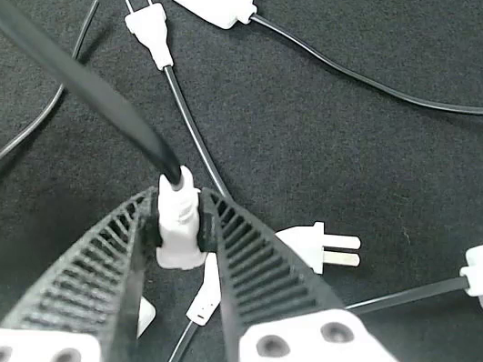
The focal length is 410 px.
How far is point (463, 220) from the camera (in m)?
0.193
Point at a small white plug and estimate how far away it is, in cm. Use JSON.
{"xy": [146, 22], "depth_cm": 25.4}
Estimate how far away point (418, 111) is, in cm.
21.7
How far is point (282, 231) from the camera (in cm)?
19.7
